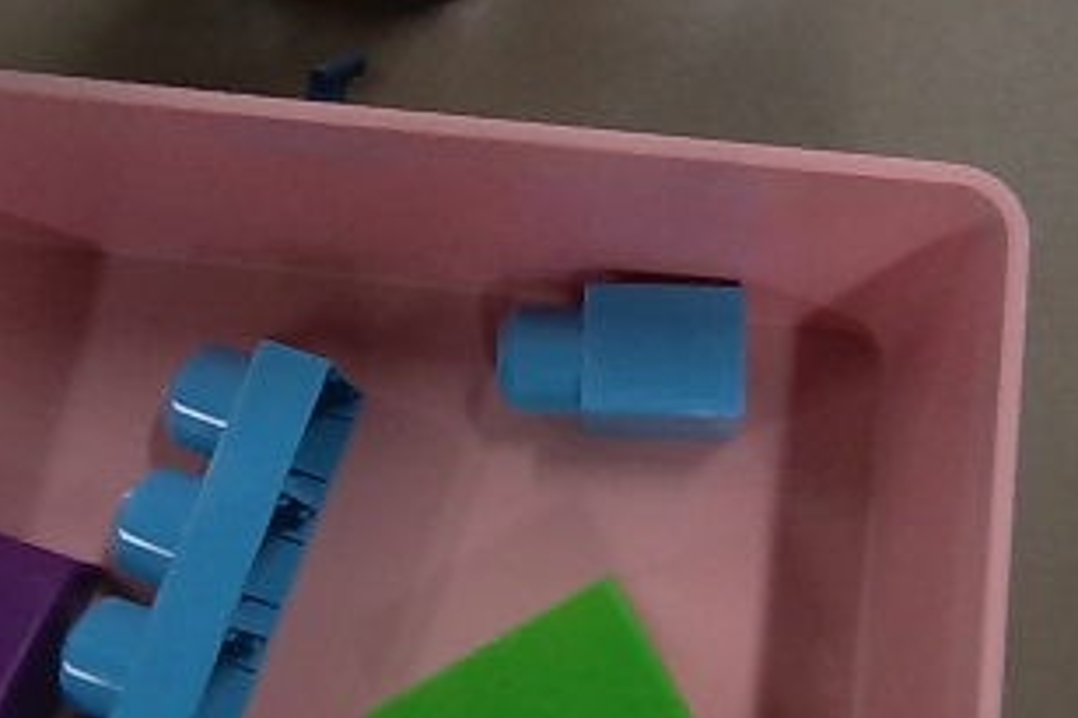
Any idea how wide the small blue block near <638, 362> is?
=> Best guess: 0.035m.
